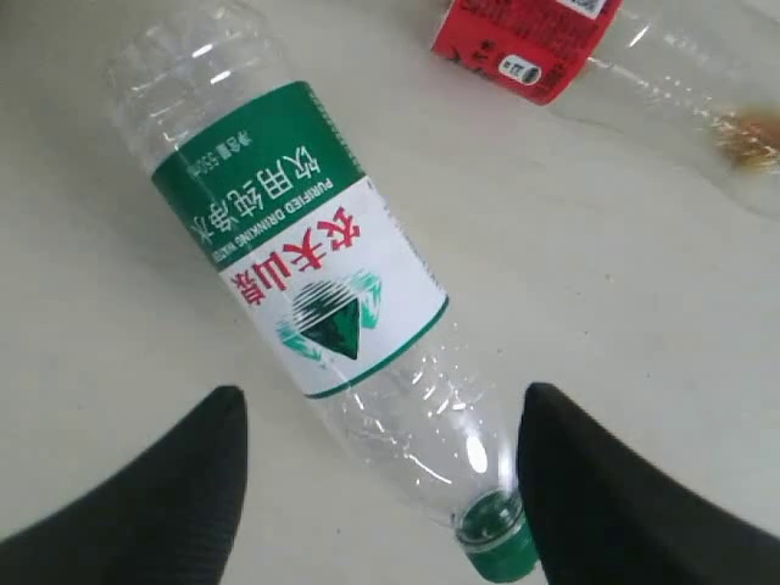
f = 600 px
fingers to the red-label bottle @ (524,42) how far 125 mm.
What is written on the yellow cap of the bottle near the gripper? The cap of that bottle is green, not yellow, and no writing can be made out on it.
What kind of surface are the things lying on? A plain, pale, flat surface.
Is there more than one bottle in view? Yes, there are two.
